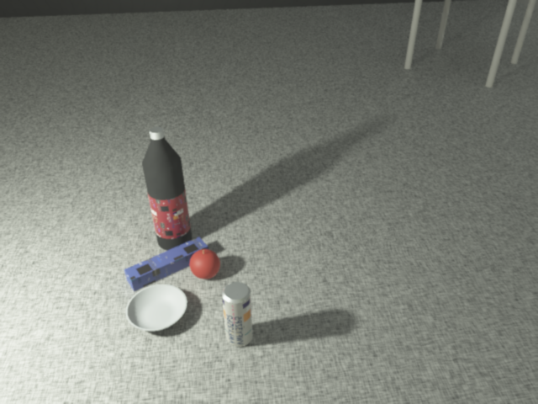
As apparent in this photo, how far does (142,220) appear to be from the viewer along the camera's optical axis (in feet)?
4.061

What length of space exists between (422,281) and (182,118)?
1.111 m

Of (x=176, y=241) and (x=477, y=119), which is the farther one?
(x=477, y=119)

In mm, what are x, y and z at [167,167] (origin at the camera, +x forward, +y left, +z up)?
(1006, 223, 75)

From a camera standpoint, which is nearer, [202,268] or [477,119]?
[202,268]

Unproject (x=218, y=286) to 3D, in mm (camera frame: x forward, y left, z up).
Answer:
(1037, 116, -192)

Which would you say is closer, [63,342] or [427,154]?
[63,342]

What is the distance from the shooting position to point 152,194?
41.21 inches

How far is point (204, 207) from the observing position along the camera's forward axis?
1.285 m

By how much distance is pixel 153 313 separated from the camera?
97.0 cm

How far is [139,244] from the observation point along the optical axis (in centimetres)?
115.9

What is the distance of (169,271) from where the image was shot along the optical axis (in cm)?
106.0

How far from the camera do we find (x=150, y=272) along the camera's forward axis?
1.026 m

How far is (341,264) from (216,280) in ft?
0.982

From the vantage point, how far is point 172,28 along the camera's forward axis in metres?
2.805

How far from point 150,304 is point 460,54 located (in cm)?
208.3

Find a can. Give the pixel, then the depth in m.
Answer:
[237,313], 0.842 m

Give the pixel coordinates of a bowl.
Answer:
[155, 307]

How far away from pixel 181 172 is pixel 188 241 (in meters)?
0.174
